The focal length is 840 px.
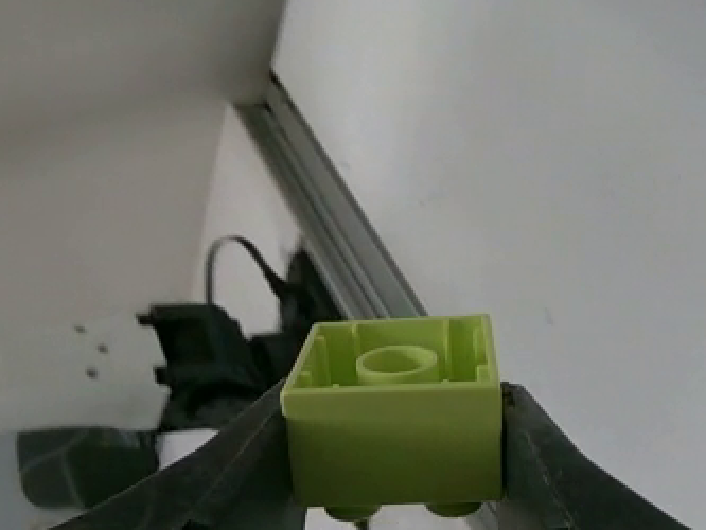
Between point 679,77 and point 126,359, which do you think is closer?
point 679,77

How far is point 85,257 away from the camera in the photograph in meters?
0.872

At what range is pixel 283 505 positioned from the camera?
0.119 meters

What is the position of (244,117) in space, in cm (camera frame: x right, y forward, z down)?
(-9.8, 78.9, -13.6)

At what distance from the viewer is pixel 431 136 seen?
52.1 centimetres

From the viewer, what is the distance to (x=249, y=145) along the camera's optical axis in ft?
2.530

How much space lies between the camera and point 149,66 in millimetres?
753

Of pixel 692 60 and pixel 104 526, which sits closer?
pixel 104 526

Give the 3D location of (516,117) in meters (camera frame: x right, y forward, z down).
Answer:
(0.088, 0.445, -0.079)

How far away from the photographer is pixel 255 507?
102mm

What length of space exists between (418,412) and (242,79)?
0.716 metres

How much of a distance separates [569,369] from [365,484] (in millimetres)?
318

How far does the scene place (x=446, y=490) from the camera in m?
0.121

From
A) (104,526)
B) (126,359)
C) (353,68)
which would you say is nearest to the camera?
(104,526)

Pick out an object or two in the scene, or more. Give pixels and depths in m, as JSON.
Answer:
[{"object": "lime-green brick", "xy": [395, 410], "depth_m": 0.117}]

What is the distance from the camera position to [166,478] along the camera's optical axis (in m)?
0.099

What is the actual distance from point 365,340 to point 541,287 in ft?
1.014

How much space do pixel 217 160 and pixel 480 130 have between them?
0.431 m
